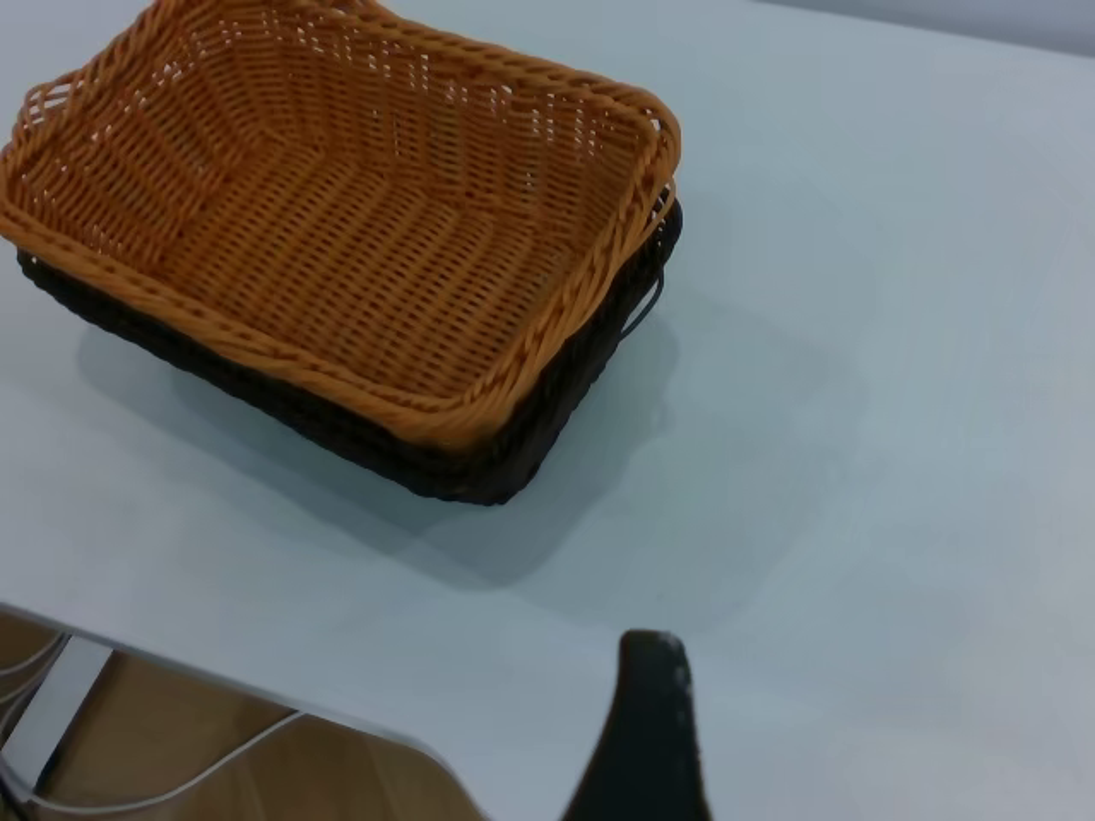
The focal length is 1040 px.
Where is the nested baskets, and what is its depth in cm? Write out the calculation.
Pixel: (341, 240)
Opposite edges: (74, 70), (625, 338)
Size in the image = √((625 - 74)² + (338 - 70)²) = 613 px
True size ≈ 31.1 cm
Depth = focal length · true size / size in the image = 1040 · 31.1 / 613 = 52.8 cm
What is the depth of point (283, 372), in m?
0.43
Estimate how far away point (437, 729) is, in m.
0.48
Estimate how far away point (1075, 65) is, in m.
0.68
